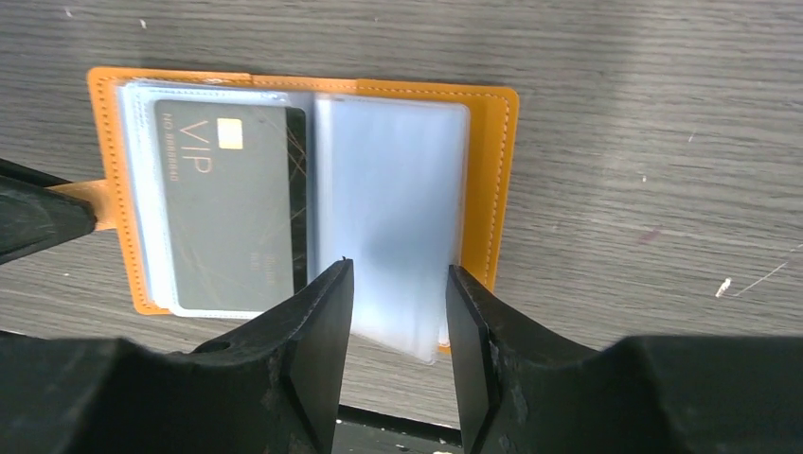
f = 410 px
Using the card holder near column 480, row 109 as the anchor, say whether the black card is right or left of it in the image.

left

If we drive the gripper forward 5.6 centimeters, do the fingertips stop short of the point where they'd be even with the black card? Return a boolean.

false

